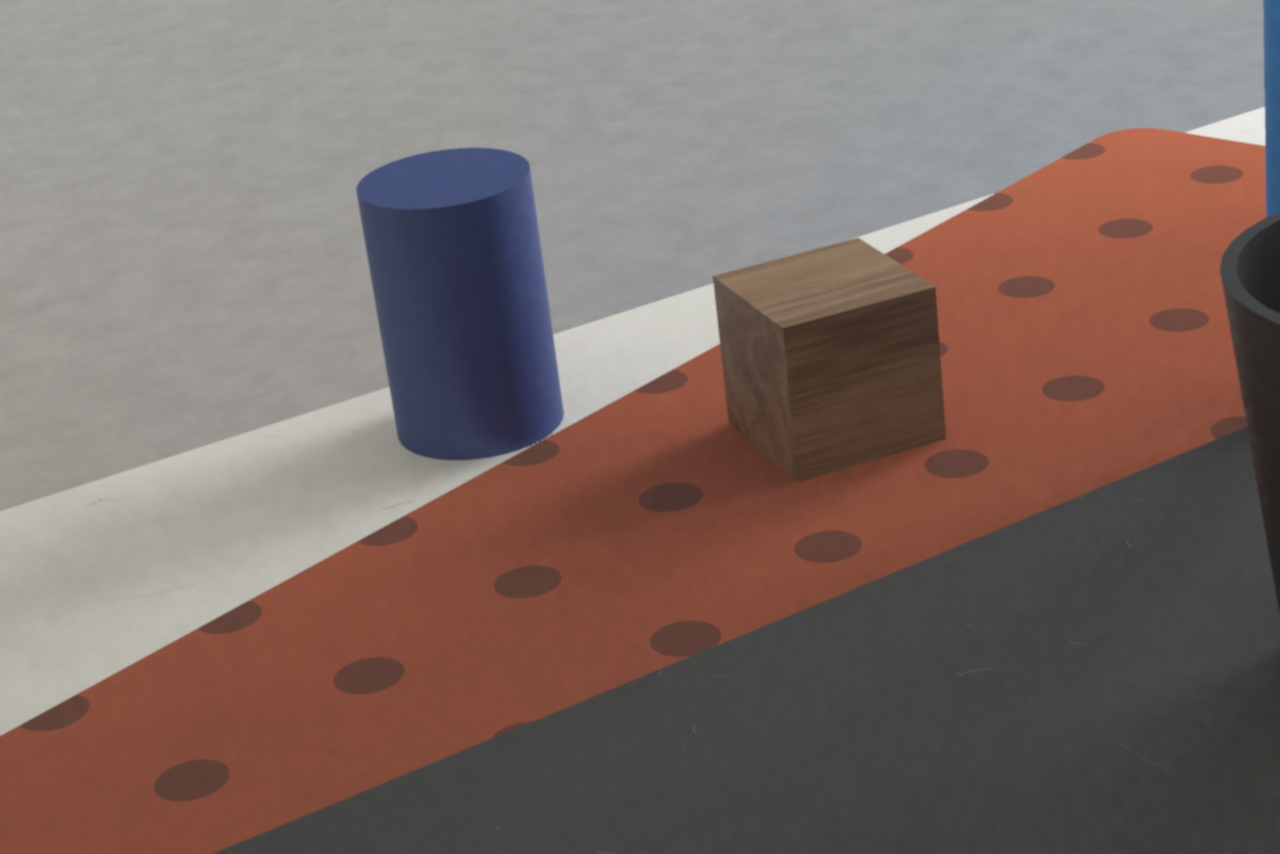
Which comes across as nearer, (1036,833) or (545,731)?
(1036,833)

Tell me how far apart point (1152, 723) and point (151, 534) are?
27.6 centimetres

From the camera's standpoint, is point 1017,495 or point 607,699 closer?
point 607,699

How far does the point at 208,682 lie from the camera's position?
59.6 cm

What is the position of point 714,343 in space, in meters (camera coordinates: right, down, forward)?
(0.021, -0.024, 0.743)

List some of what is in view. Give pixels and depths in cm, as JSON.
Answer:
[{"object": "cylinder", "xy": [462, 302], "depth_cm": 67.2}]

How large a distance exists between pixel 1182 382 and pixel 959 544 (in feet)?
0.335

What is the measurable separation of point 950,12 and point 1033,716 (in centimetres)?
370.9

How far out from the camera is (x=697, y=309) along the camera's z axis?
767 mm

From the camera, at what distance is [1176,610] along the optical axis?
0.559m

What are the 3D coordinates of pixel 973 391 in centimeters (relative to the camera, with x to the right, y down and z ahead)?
(8.9, -0.9, 69.1)

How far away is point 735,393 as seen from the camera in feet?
2.229

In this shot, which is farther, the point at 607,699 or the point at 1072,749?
the point at 607,699

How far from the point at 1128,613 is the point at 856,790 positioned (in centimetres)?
8.6

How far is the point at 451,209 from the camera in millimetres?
661

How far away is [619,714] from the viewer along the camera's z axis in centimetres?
54.6

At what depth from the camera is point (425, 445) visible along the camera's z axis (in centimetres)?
69.4

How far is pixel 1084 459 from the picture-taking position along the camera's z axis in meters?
0.648
